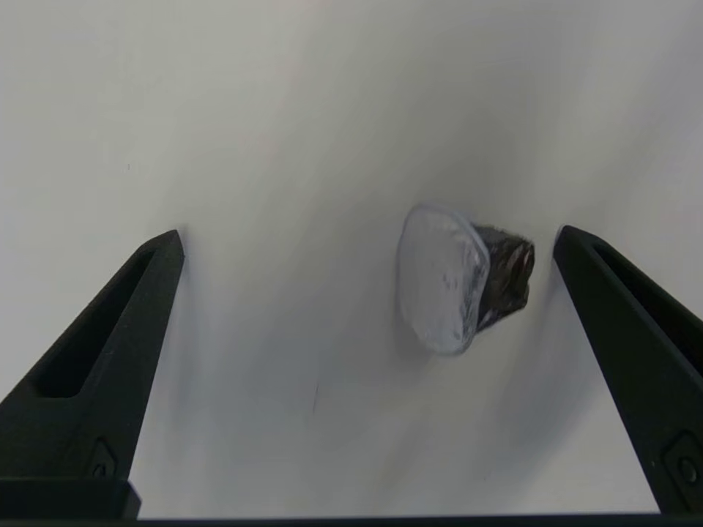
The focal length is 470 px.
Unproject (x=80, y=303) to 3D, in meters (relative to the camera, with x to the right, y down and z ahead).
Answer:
(-0.079, 0.012, 0.135)

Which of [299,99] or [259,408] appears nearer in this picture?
[299,99]

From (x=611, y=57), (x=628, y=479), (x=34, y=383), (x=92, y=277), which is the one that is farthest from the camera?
(x=628, y=479)

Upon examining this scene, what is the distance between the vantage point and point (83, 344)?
82 millimetres

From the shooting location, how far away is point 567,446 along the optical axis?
0.491 feet

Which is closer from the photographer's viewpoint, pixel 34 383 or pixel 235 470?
pixel 34 383

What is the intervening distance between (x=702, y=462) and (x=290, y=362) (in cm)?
9.9

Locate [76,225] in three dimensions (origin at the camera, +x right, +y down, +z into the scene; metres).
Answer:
(-0.074, -0.010, 0.125)

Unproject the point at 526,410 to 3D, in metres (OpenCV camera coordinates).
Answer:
(0.053, 0.045, 0.145)

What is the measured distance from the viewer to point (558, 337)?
134 millimetres

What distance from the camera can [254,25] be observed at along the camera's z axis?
10.5cm

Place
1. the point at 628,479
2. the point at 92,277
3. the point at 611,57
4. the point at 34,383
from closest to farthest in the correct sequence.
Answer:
the point at 34,383
the point at 611,57
the point at 92,277
the point at 628,479

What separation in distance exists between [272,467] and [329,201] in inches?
3.72

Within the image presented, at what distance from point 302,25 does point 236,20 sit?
1.5cm

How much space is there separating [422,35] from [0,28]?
0.317 feet

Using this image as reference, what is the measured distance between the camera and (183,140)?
115 millimetres

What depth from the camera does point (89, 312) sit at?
0.09m

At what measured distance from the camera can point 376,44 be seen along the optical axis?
10.6 cm

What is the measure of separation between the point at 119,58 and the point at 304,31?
4.4 cm

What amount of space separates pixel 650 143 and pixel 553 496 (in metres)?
0.12

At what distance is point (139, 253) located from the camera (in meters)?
0.10

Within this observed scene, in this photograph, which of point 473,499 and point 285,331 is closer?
point 285,331

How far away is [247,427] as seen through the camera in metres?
0.15
